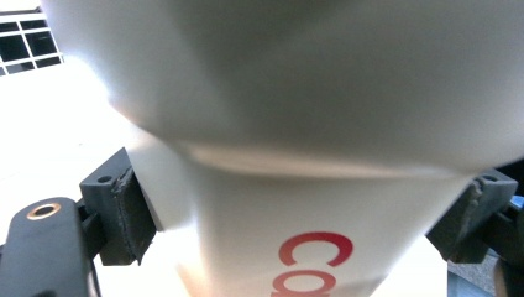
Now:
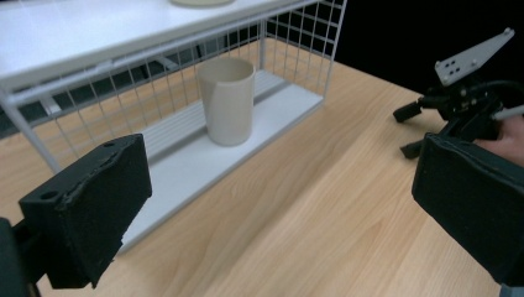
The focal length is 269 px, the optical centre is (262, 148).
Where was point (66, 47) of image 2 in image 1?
out of view
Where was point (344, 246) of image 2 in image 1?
out of view
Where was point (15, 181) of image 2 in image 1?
out of view
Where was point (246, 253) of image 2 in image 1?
out of view
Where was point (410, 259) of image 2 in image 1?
out of view
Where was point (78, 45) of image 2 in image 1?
out of view
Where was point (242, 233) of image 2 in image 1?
out of view
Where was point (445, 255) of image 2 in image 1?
out of view
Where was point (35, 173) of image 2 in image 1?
out of view
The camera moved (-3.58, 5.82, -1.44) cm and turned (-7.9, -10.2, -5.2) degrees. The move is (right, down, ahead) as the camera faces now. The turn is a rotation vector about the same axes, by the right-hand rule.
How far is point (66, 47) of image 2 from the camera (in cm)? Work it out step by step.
In image 1: out of view, so can't triangulate
Estimated depth ~ 17.8 cm
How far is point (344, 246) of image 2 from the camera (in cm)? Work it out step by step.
In image 1: out of view, so can't triangulate
Estimated depth ~ 29.3 cm
